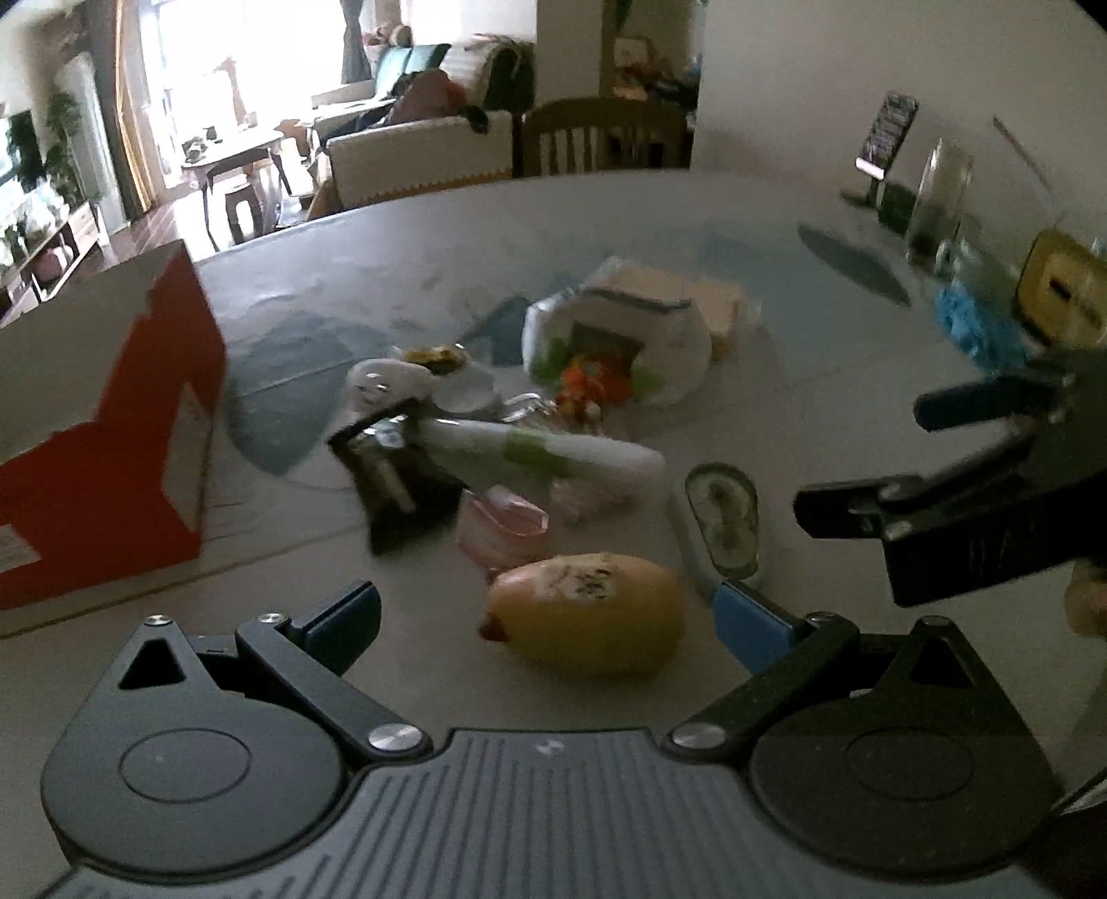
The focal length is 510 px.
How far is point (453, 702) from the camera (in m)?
0.206
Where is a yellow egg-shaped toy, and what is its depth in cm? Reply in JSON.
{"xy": [597, 613], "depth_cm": 18.7}
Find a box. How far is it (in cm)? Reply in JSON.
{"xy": [144, 422], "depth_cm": 21.3}
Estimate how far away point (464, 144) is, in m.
1.629
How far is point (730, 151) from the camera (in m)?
0.998
